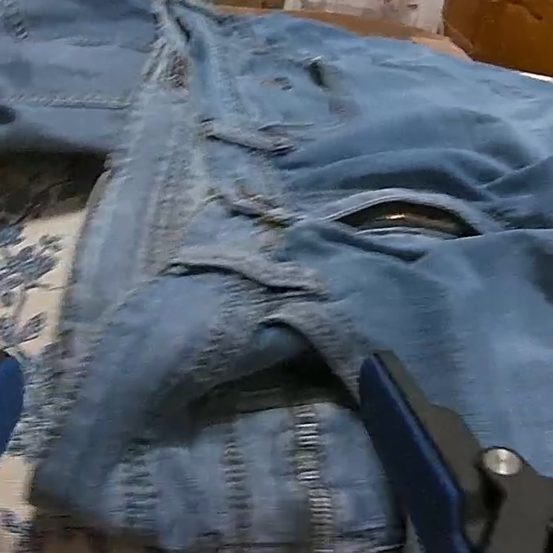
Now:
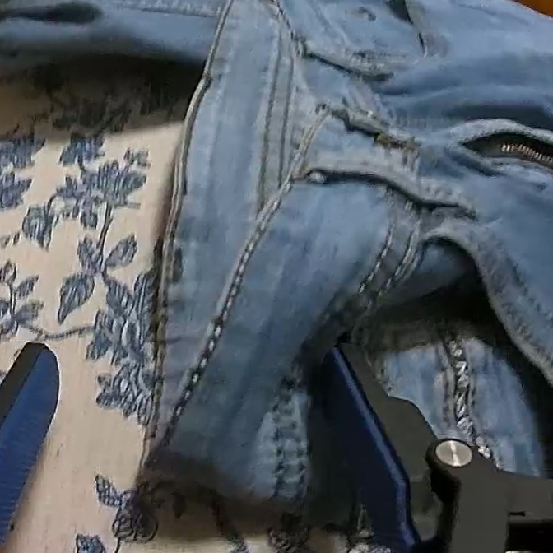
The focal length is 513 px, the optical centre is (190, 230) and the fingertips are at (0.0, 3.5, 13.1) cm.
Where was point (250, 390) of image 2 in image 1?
[97, 448]
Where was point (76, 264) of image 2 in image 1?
out of view
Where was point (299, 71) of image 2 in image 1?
[198, 155]
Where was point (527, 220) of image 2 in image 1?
[385, 294]
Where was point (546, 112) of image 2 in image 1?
[447, 172]
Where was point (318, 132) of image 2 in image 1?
[195, 221]
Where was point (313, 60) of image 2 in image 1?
[216, 141]
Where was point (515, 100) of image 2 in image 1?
[413, 165]
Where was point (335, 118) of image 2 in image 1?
[217, 204]
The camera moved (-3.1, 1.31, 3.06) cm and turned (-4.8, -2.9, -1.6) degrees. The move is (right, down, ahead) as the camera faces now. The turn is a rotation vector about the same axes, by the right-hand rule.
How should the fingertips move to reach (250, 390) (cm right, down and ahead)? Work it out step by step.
Same point in image 1: (97, 448)
Lens distortion: too large to triangulate
Depth ≈ 10.0 cm
Right of the camera ≈ 1.2 cm
Down from the camera ≈ 3.3 cm
Offset = (right, down, depth) − fingertips = (1.2, 3.3, 10.0) − (0.0, 3.5, 13.1) = (1.2, -0.2, -3.1) cm
Between the fingers? maybe
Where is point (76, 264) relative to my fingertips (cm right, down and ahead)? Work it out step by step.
Same point in image 1: out of view, so can't triangulate
Depth ≈ 16.0 cm
Right of the camera = (x − centre x) × depth / focal length = (76 − 190) × 16.0 / 513 = -3.6 cm
Down from the camera = (y − centre y) × depth / focal length = (264 − 230) × 16.0 / 513 = 1.1 cm
Offset = (right, down, depth) − fingertips = (-3.6, 1.1, 16.0) − (0.0, 3.5, 13.1) = (-3.6, -2.4, 2.9) cm
Between the fingers? no
